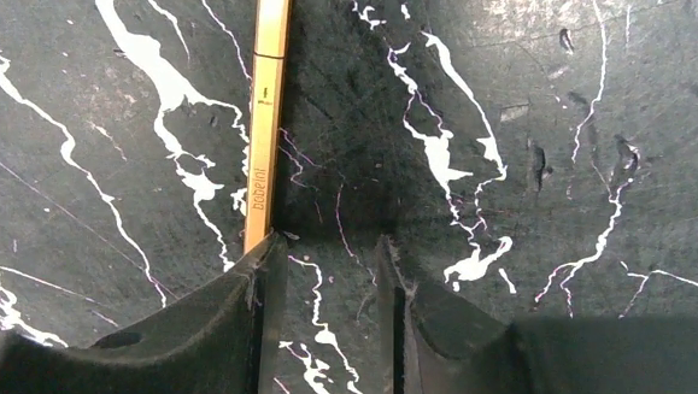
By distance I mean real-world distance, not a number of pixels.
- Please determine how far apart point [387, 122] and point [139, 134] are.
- 0.065 metres
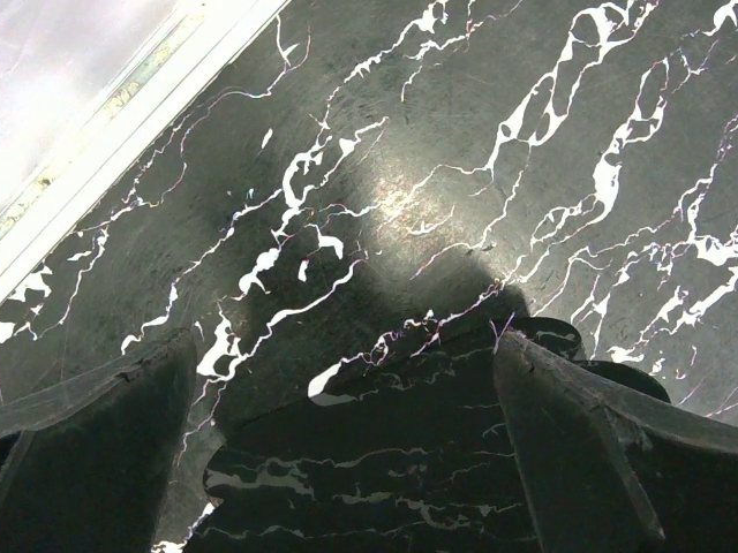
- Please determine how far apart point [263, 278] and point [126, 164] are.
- 0.087 metres
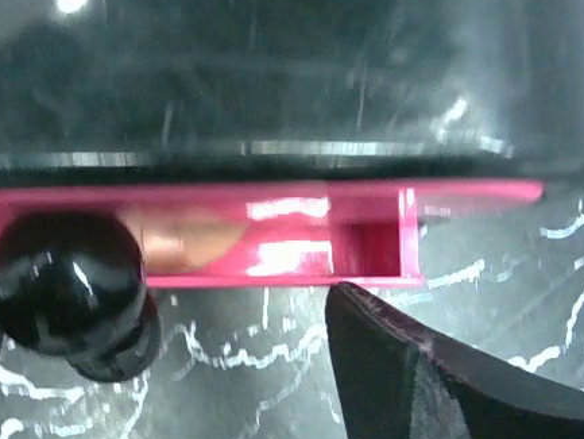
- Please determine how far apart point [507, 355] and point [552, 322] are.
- 0.025 metres
